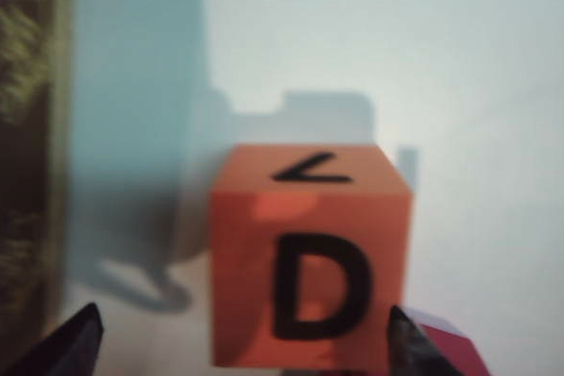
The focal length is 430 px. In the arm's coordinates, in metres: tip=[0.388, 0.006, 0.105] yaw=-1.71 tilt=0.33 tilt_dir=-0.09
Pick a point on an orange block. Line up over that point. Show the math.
Orange block: pixel (310, 253)
Spot straight below the gripper: (250, 284)
Offset right in the image ~ 0.016 m
Offset up in the image ~ 0.009 m
Image right, in the arm's axes = (cos(yaw), sin(yaw)) = (cos(-1.71), sin(-1.71)) = (-0.139, -0.990)
Image up, in the arm's axes = (-sin(yaw), cos(yaw)) = (0.990, -0.139)
Move = offset right * image right + offset up * image up = 0.016 * (-0.139, -0.990) + 0.009 * (0.990, -0.139) = (0.007, -0.017) m
Target = tip + move = (0.388, 0.006) + (0.007, -0.017) = (0.395, -0.011) m
Length of the move = sqrt(0.007**2 + (-0.017)**2) = 0.018 m
Lined up already (within 0.02 m)? 0.018 < 0.02, so yes
